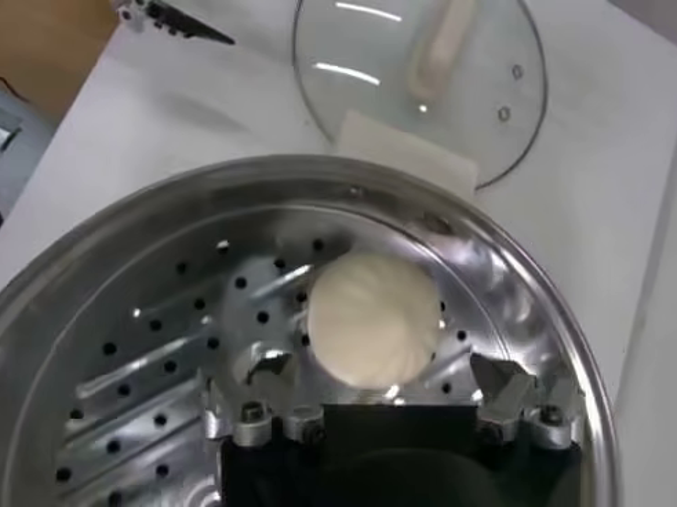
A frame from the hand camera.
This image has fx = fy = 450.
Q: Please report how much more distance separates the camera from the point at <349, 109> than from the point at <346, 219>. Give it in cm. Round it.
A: The range offset of the point at <349, 109> beyond the point at <346, 219> is 17 centimetres.
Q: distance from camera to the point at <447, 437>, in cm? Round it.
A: Looking through the camera, the point at <447, 437> is about 15 centimetres away.
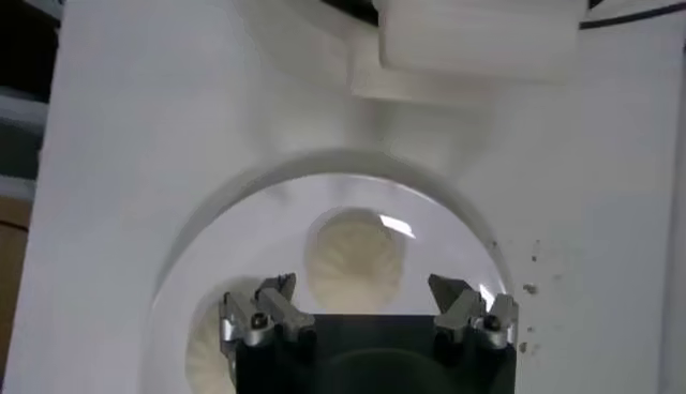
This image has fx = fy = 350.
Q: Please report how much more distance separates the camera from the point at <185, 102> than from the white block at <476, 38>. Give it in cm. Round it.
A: The range offset of the point at <185, 102> beyond the white block at <476, 38> is 18 centimetres.
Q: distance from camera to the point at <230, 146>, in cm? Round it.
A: Looking through the camera, the point at <230, 146> is about 31 centimetres away.
